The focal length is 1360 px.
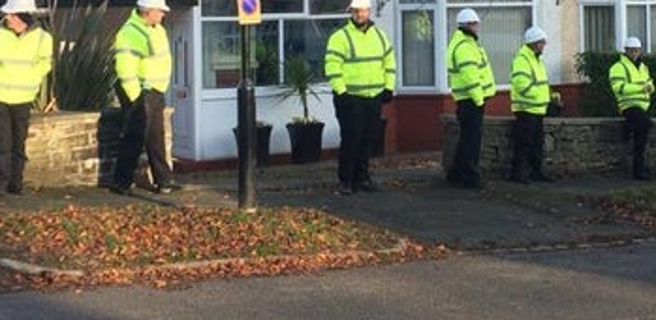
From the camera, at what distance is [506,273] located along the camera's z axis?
32.6 feet

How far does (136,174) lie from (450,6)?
26.0 ft

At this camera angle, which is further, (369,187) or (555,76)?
(555,76)

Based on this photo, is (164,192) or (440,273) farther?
(164,192)

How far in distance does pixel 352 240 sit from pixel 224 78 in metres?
9.34

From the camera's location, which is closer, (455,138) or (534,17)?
(455,138)

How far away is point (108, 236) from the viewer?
412 inches

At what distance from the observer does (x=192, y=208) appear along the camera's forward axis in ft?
39.8

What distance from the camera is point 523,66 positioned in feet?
48.8

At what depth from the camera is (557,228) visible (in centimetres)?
1207

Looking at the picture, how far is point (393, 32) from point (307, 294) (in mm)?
11859

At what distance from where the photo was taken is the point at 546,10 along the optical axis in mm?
21568

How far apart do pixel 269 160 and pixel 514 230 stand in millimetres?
7838

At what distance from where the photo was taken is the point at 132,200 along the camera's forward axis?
12982 millimetres

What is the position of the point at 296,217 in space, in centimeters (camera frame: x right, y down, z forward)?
(-26, 48, 1138)

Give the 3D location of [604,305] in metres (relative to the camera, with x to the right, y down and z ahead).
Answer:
(1.78, 0.94, 8.71)

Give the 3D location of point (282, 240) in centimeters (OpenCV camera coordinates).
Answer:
(-34, 61, 1052)

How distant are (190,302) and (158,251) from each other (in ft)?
4.54

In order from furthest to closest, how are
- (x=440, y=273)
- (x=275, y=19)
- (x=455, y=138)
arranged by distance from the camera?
(x=275, y=19), (x=455, y=138), (x=440, y=273)

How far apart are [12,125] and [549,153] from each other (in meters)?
6.40

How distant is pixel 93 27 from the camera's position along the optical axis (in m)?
15.2

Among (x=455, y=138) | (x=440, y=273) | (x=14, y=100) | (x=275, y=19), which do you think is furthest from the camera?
(x=275, y=19)

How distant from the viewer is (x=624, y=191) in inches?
555
